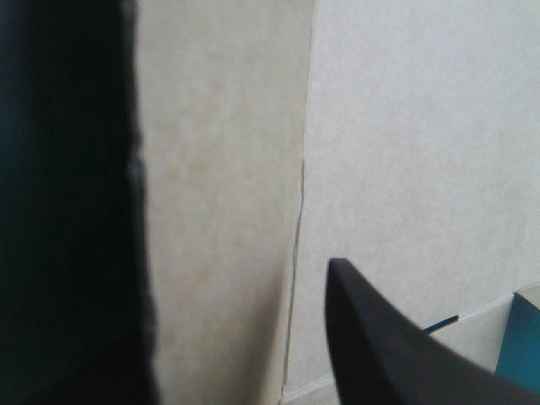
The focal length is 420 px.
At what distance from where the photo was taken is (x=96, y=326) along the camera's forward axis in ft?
0.364

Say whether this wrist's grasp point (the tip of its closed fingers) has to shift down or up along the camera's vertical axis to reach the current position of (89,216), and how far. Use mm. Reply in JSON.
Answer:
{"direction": "up", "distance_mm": 23}

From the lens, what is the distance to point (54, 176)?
3.93 inches

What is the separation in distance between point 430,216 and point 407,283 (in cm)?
3.5

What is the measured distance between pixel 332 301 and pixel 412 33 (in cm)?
12.1

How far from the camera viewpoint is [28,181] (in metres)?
0.098

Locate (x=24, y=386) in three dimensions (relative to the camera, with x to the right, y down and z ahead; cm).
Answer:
(-6.1, 5.2, 10.7)

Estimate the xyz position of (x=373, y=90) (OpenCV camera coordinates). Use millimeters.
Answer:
(43, -37, 168)

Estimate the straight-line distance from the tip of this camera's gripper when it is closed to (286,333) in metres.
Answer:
0.055

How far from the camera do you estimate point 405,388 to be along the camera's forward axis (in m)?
0.061

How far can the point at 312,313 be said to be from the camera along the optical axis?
0.174 metres

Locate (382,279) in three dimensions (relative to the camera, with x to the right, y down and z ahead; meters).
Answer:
(0.054, 0.046, 0.196)

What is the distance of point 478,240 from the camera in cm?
23.8

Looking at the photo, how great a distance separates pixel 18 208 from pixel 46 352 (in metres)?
0.039

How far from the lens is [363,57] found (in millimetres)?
161

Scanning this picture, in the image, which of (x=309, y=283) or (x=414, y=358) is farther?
(x=309, y=283)

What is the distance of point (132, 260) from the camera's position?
11.2 cm

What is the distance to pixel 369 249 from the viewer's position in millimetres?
186

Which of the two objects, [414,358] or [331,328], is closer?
[414,358]

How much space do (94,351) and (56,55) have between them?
0.252ft

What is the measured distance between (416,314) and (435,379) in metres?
0.167

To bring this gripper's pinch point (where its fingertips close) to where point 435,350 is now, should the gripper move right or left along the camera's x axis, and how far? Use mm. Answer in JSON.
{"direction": "right", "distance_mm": 28}

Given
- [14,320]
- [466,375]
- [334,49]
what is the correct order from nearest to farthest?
[466,375] → [14,320] → [334,49]

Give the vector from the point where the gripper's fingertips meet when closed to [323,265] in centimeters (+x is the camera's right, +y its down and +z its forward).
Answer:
(2.2, 0.3, 5.2)

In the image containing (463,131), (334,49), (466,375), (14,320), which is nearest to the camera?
(466,375)

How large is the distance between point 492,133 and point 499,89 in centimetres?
2.3

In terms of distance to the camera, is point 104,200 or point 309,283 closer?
point 104,200
